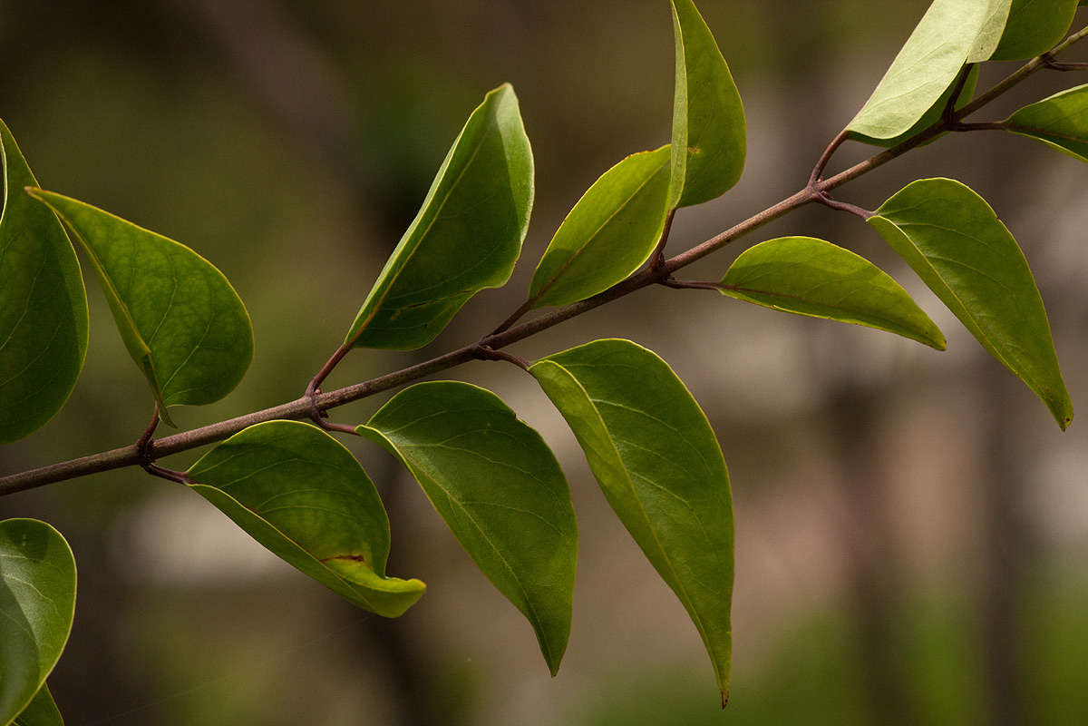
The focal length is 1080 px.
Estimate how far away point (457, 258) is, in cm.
18.0
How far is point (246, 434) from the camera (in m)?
0.18
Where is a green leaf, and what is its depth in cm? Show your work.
Position in the image: (656, 474)
Edge pixels: (591, 343), (728, 689)
Span in pixels = √((728 - 591)² + (689 - 343)²) = 372 px
Physical span ≈ 6.1 cm
Distance = focal length × physical span / span in pixels = 1080 × 6.1 / 372 = 17.7 cm
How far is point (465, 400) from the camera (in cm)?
18.6
